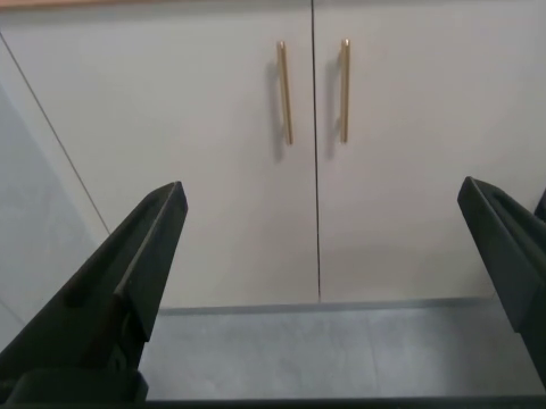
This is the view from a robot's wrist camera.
[request] Tell me which of the point at 334,58 and the double cabinet doors at 315,148 is more distant from the lens.
A: the double cabinet doors at 315,148 B: the point at 334,58
[reply] A
[request] I need the actual distance from the double cabinet doors at 315,148 to the point at 341,135, not the on-screen one.
A: 32 mm B: 106 mm C: 17 mm D: 58 mm
[reply] D
[request] Looking at this photo, would you say the point at 424,374 is nearer to the camera than the point at 126,113?
A: Yes B: No
[reply] B
[request] Which of the two, the point at 341,135 or the point at 305,307, is further from the camera?
A: the point at 305,307 B: the point at 341,135
[reply] A
[request] Which lies at a shorter distance from the camera: the point at 288,92 or the point at 246,231?
A: the point at 246,231 B: the point at 288,92
[reply] B
[request] Can you estimate how far the point at 126,113 is from the point at 334,58?
A: 316 mm B: 677 mm
[reply] A
[request] Any idea how far the point at 246,231 is from the point at 305,307?
A: 1675 mm B: 367 mm C: 784 mm D: 3578 mm
[reply] B
